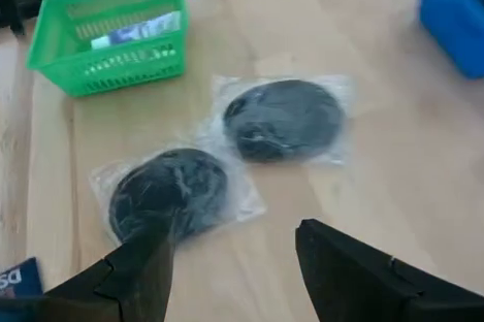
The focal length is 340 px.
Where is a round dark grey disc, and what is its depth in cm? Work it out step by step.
Pixel: (284, 119)
Opposite edges: (225, 126), (344, 113)
Apparent span = sqrt((344 - 225)^2 + (126 - 113)^2) = 120 px
True span ≈ 9.8 cm
Depth = focal length * true span / apparent span = 340 * 9.8 / 120 = 27.8 cm
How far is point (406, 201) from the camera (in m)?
0.23
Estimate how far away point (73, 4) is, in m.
0.36
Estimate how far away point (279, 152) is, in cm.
26.2
